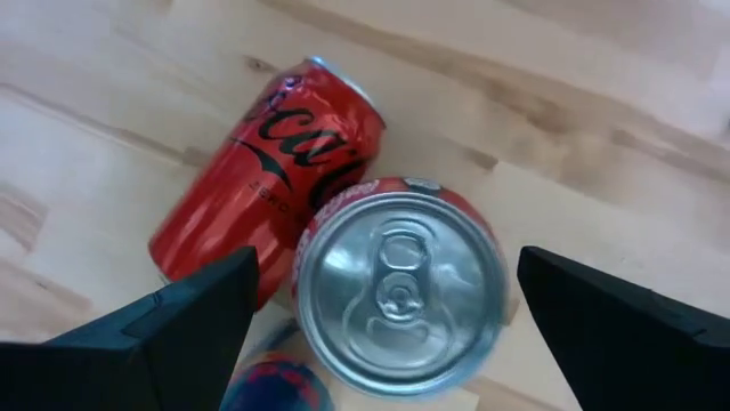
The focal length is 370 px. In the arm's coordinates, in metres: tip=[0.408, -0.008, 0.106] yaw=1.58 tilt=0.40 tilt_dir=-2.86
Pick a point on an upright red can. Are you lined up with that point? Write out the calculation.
Upright red can: pixel (399, 284)
Spot straight below the gripper: (400, 267)
Error right in the image ≈ 0.000 m
Error up in the image ≈ -0.003 m
Image right, in the arm's axes = (cos(yaw), sin(yaw)) = (cos(1.58), sin(1.58)) = (-0.009, 1.000)
Image up, in the arm's axes = (-sin(yaw), cos(yaw)) = (-1.000, -0.009)
Move = error right × image right + error up × image up = 0.000 × (-0.009, 1.000) + (-0.003) × (-1.000, -0.009) = (0.003, 0.000) m
New position = tip + move = (0.408, -0.008) + (0.003, 0.000) = (0.411, -0.008) m
Length of the move = √(0.003² + 0.000²) = 0.003 m
Lined up (within 0.02 m)? 0.003 < 0.02, so yes
